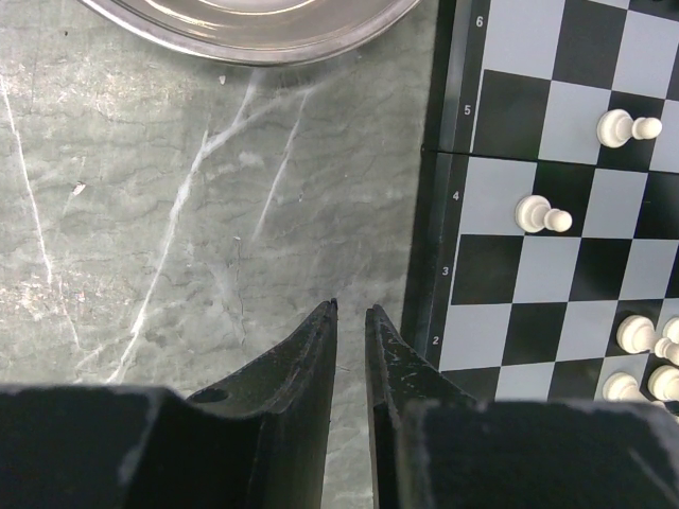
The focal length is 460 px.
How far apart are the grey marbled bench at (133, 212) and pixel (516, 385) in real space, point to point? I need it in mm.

About 185 mm.

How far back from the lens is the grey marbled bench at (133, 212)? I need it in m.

About 0.170 m.

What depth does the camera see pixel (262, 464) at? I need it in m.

About 0.052 m.

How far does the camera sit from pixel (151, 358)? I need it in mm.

About 185 mm.

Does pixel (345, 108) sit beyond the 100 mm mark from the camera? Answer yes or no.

Yes.

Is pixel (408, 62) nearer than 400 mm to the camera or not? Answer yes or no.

Yes.

